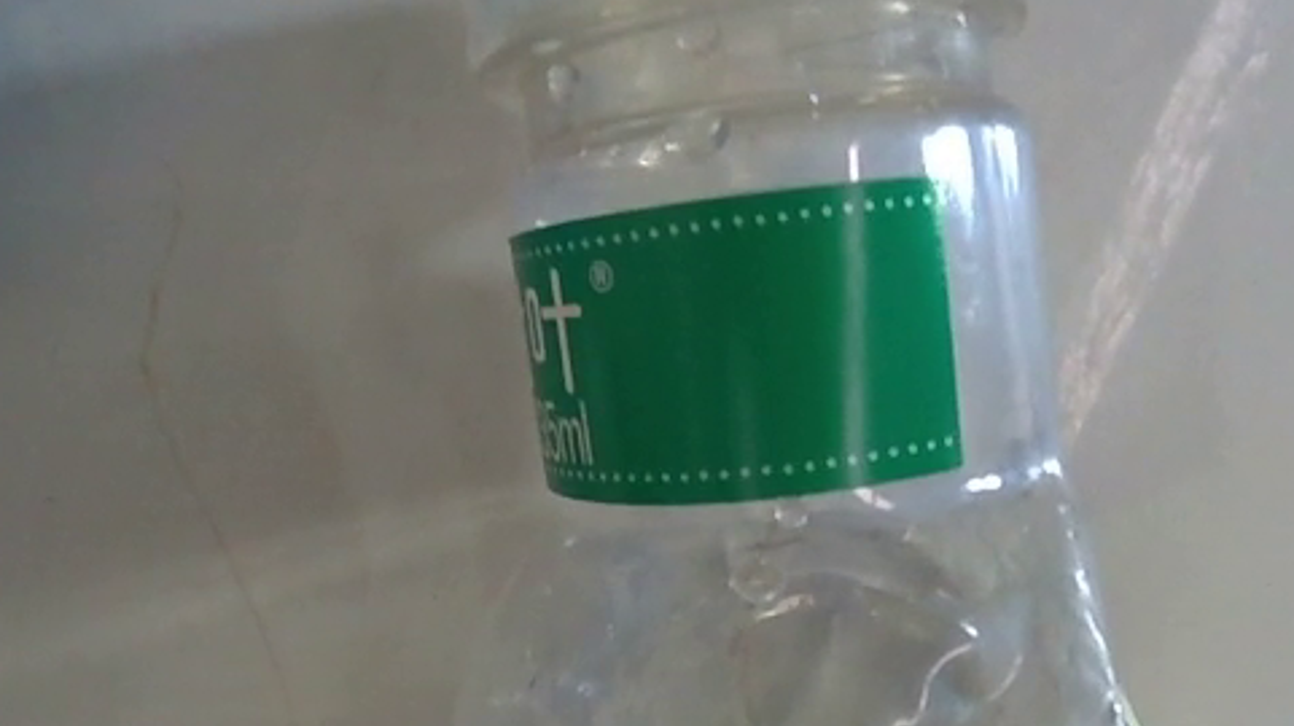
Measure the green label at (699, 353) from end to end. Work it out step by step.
True size: about 2.9 cm
Edge pixels: (533, 373), (950, 325)
Apparent size = sqrt((950 - 533)^2 + (373 - 325)^2) = 420 px
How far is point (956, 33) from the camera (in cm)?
6.8
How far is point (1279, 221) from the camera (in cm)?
11.3
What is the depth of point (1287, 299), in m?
0.115
